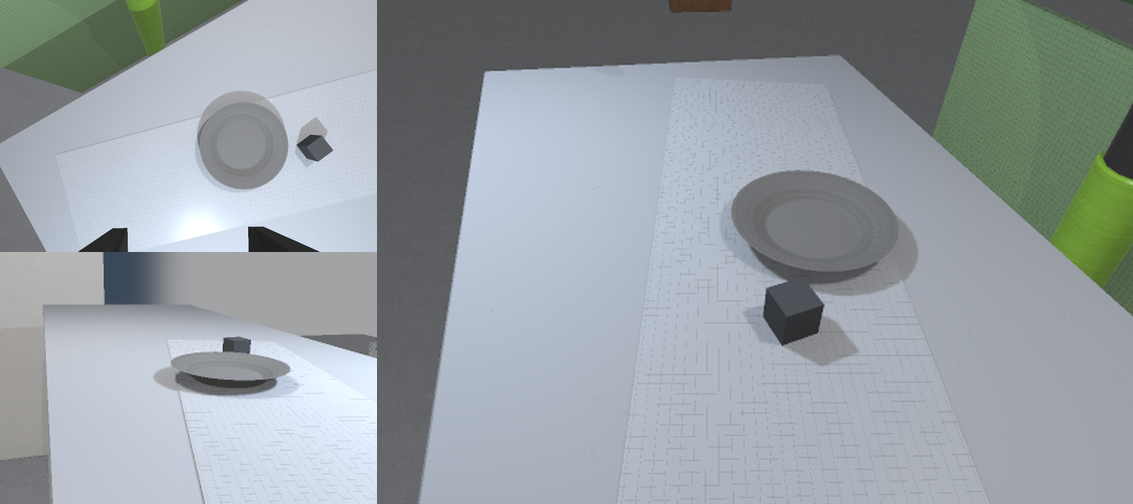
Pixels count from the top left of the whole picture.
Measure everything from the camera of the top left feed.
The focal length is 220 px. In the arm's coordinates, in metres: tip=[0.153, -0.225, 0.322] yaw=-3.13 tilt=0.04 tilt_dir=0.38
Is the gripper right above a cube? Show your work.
Cube: at (314, 148)
Spot straight below the gripper: (178, 156)
Offset right in the picture ≈ 0.250 m
Offset up in the picture ≈ 0.019 m
Picture right, in the arm's axes = (cos(yaw), sin(yaw)) = (cos(-3.13), sin(-3.13)) = (-1.000, -0.012)
Picture up, in the arm's axes = (-sin(yaw), cos(yaw)) = (0.012, -1.000)
Move = offset right × picture right + offset up × picture up = 0.250 × (-1.000, -0.012) + 0.019 × (0.012, -1.000) = (-0.250, -0.022) m
New position = tip + move = (0.153, -0.225) + (-0.250, -0.022) = (-0.097, -0.247) m
Distance to move = √((-0.250)² + (-0.022)²) = 0.251 m
Lined up (within 0.02 m)? 0.251 ≥ 0.02, so no
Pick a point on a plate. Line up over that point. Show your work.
Plate: at (243, 145)
Spot straight below the gripper: (178, 156)
Offset right in the picture ≈ 0.131 m
Offset up in the picture ≈ 0.021 m
Picture right, in the arm's axes = (cos(yaw), sin(yaw)) = (cos(-3.13), sin(-3.13)) = (-1.000, -0.012)
Picture up, in the arm's axes = (-sin(yaw), cos(yaw)) = (0.012, -1.000)
Move = offset right × picture right + offset up × picture up = 0.131 × (-1.000, -0.012) + 0.021 × (0.012, -1.000) = (-0.131, -0.023) m
New position = tip + move = (0.153, -0.225) + (-0.131, -0.023) = (0.022, -0.248) m
Distance to move = √((-0.131)² + (-0.023)²) = 0.133 m
Lined up before moving (within 0.02 m)? 0.133 ≥ 0.02, so no
